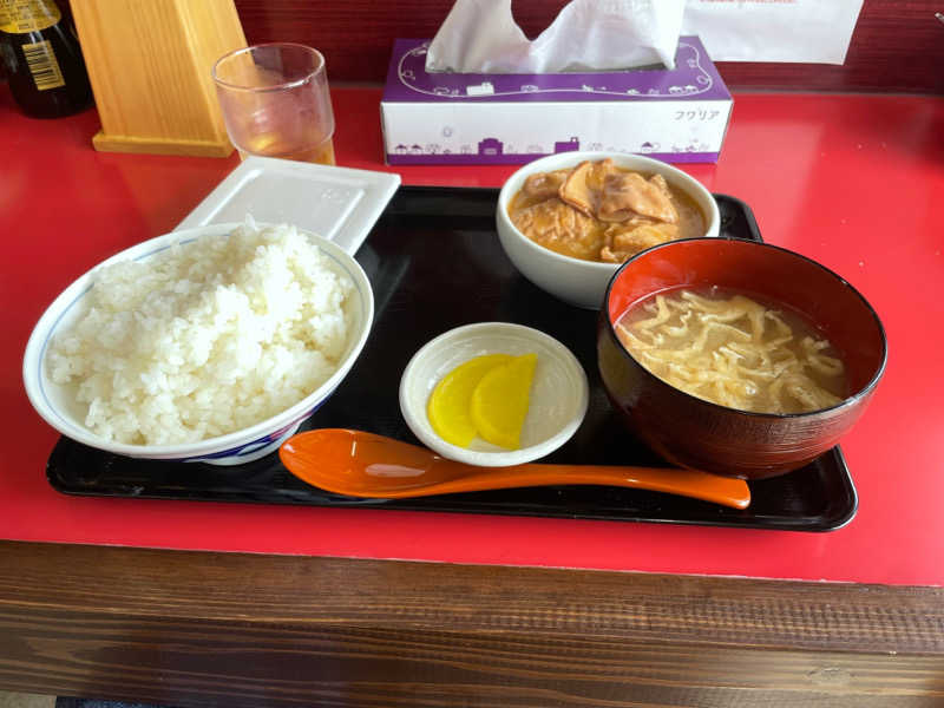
Estimate the true distance between the white rice bowl near 201,342 and the white ceramic bowl near 211,446. I need it in centimetres. Just the number.
5.6
The white rice bowl near 201,342 is how far from the camera (centimetres)? Just the number.
43.0
Work out how far the tissue box is from the camera's viewpoint. I need it in centimetres. Just the number.
60.1
dist the spot at 39,164 to the tissue box near 552,112 (centimetres)? Just the number.
34.6
Determine whether the white ceramic bowl near 211,446 or the spot at 465,338 is closer to the camera.
white ceramic bowl near 211,446
What's the 3D distance the orange plastic spoon near 445,474 to the spot at 465,338 (centimetres)? Just the number.
8.6
Need depth of the orange plastic spoon from the camera. I need it in centimetres. Just the number.
42.7
